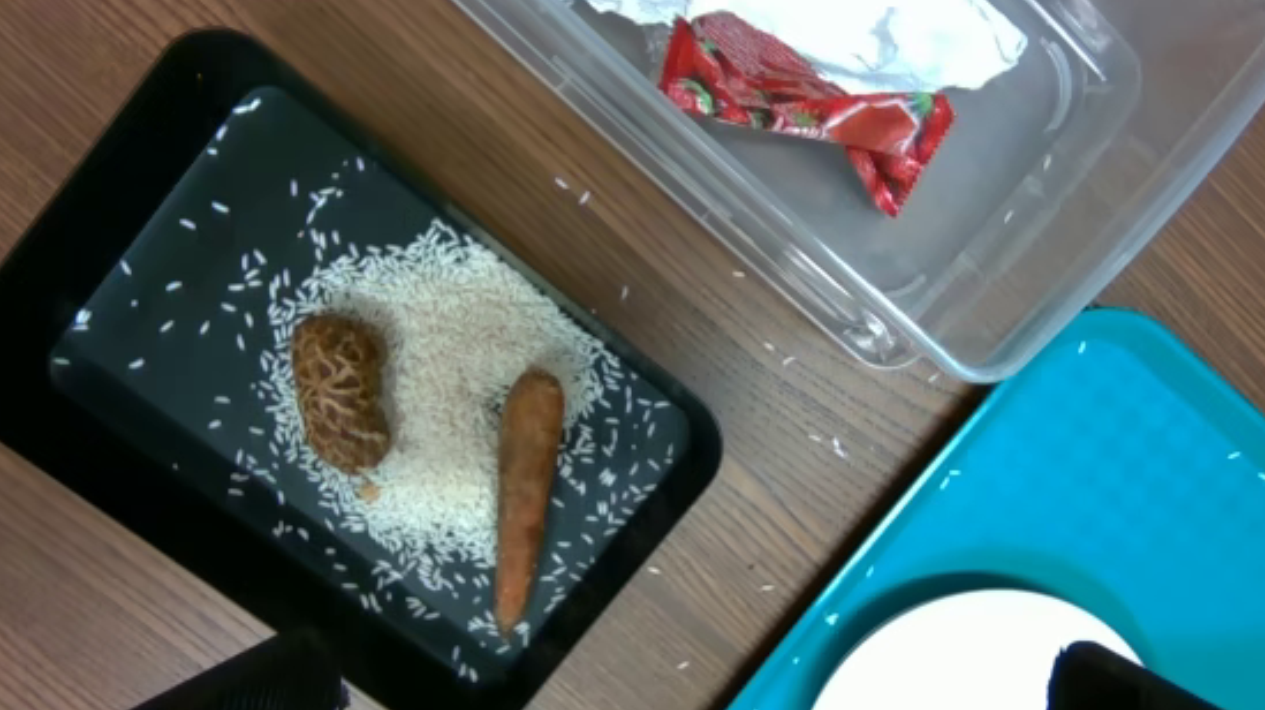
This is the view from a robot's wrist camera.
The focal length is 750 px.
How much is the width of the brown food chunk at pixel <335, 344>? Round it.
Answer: 3 centimeters
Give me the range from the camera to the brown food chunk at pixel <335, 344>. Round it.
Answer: 31 centimeters
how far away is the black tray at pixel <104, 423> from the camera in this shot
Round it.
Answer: 33 centimeters
